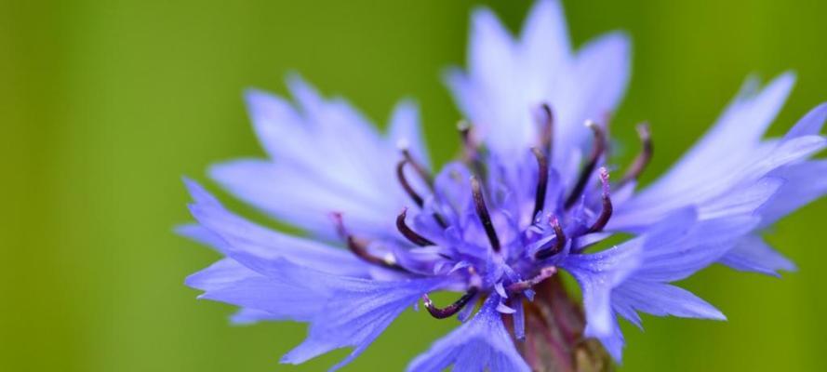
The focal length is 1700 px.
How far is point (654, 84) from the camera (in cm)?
12.1
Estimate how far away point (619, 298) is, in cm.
7.9
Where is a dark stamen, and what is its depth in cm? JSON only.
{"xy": [589, 165], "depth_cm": 9.2}
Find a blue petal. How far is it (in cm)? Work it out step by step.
Pixel: (717, 186)
Endpoints: (609, 225), (823, 147)
Apparent span = sqrt((823 - 609)**2 + (225 - 147)**2) = 228 px
Real span ~ 1.2 cm
Distance from the camera = focal length * real span / apparent span = 1700 * 1.2 / 228 = 8.9 cm
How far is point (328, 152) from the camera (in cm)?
10.1
